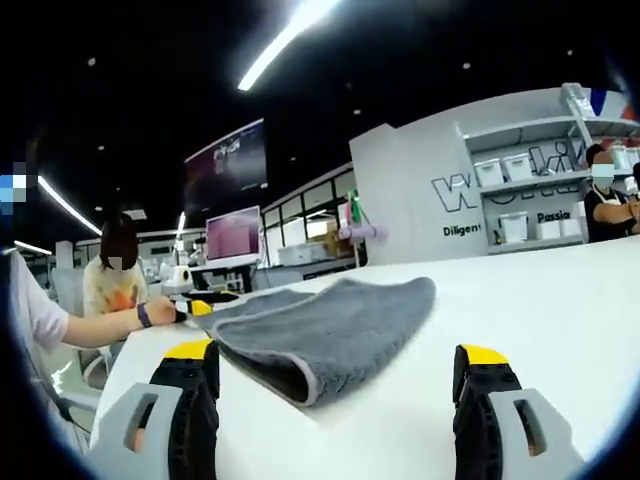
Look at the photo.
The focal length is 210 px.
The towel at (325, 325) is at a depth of 1.0 feet.
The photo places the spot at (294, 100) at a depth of 6.8 feet.
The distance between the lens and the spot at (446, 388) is 0.4 feet.
